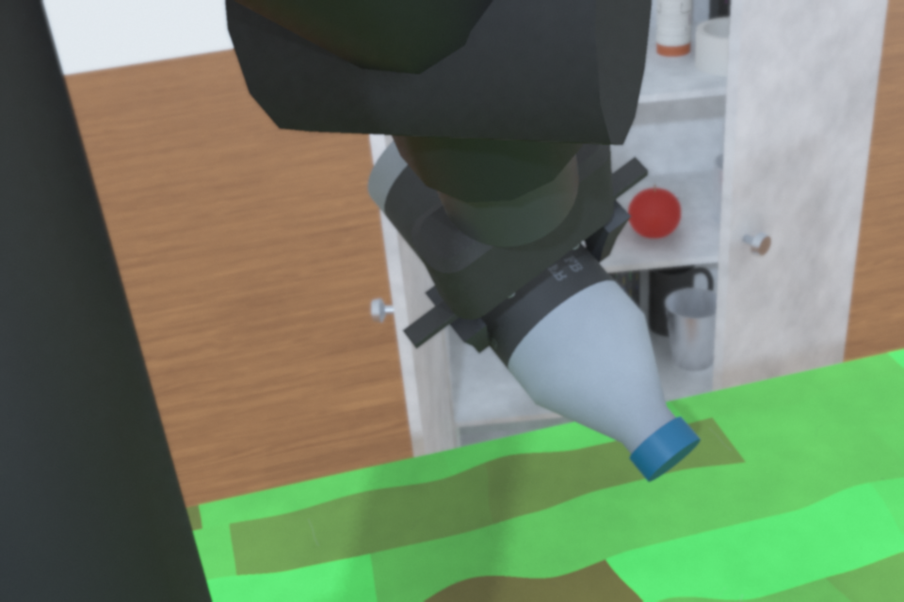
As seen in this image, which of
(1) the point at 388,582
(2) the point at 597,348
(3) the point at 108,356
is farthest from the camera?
(1) the point at 388,582

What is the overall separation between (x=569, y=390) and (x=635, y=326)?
41 mm

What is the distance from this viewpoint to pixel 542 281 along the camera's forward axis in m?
0.475

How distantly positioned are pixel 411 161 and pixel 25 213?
211 mm

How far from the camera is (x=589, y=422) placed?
478 millimetres

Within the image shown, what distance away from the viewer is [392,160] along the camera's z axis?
0.513 m

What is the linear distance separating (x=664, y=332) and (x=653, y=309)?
0.135 feet

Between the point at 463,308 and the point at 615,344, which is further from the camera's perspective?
the point at 615,344

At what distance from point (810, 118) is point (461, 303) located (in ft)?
3.110

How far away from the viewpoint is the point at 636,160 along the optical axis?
1.491ft

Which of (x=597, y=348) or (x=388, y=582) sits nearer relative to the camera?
(x=597, y=348)

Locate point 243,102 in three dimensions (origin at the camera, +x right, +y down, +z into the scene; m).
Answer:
(-0.701, -0.667, 3.574)

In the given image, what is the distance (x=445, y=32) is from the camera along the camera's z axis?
232 mm

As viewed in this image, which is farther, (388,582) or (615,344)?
(388,582)

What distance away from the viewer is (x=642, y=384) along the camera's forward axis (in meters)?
0.469

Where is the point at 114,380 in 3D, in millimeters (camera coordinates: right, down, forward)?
(-45, 11, 141)

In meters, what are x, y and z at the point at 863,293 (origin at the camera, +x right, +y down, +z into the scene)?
(0.867, -0.017, 2.236)

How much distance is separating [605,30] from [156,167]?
3075 millimetres

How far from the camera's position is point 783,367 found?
55.96 inches

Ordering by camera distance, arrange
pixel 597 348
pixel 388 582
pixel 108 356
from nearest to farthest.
pixel 108 356
pixel 597 348
pixel 388 582

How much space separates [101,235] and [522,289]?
34.6 centimetres

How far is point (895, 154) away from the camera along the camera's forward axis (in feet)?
9.156

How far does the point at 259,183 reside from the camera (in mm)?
2992
